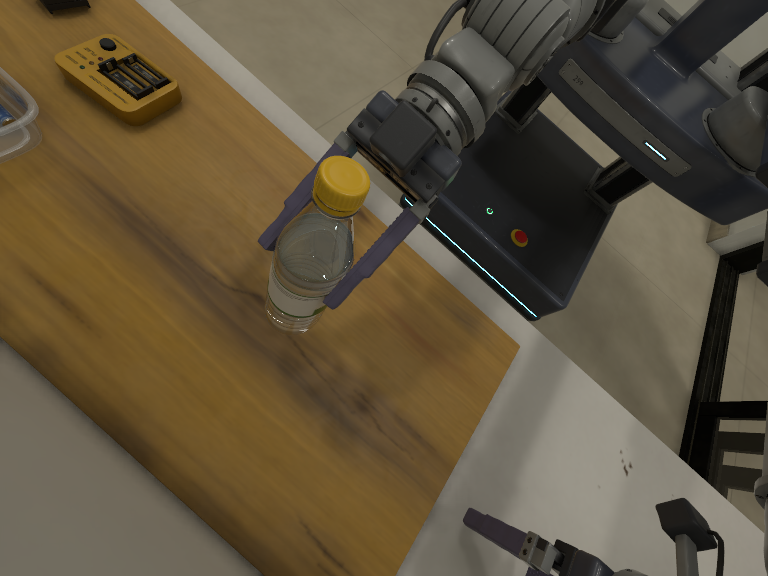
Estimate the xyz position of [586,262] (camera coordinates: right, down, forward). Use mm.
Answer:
(525, -66, 837)

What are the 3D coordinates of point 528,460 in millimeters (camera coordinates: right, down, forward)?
(194, 231, 433)

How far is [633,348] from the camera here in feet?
3.745

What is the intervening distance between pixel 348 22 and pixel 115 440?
1.545 meters

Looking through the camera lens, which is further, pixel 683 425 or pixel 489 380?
pixel 683 425

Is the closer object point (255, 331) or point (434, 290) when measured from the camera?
point (255, 331)

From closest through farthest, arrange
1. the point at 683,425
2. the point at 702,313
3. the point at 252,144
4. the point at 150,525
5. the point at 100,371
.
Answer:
1. the point at 150,525
2. the point at 100,371
3. the point at 252,144
4. the point at 683,425
5. the point at 702,313

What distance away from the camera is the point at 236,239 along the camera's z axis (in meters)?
0.396

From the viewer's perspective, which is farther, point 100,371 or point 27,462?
point 100,371

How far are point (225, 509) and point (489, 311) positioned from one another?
0.405 metres

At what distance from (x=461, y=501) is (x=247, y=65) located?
1301 mm

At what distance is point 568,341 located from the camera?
1064 millimetres

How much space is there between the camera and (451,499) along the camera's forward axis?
15.22 inches

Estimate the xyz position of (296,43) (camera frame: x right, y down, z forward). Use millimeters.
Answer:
(-312, -872, 1152)

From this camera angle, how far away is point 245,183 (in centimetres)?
42.6

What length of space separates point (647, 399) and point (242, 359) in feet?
4.268

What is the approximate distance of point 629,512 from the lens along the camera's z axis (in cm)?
45.2

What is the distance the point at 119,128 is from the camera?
1.311 feet

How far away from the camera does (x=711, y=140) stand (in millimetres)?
538

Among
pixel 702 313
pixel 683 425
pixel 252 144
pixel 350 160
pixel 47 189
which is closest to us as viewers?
pixel 350 160

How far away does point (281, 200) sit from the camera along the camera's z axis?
1.420ft

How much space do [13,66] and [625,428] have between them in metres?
0.954

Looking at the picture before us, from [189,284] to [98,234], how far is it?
4.26 inches
